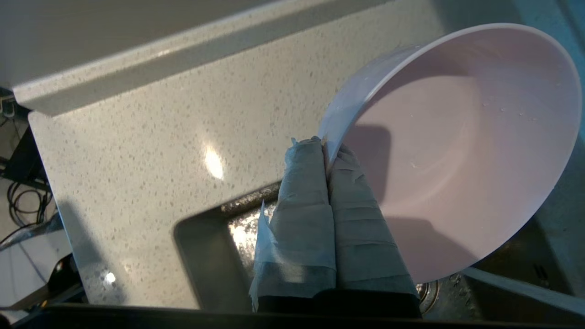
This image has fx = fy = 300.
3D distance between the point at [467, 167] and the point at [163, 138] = 28.4 centimetres.
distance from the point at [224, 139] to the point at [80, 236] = 17.7 centimetres.
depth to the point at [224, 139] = 32.0 centimetres.
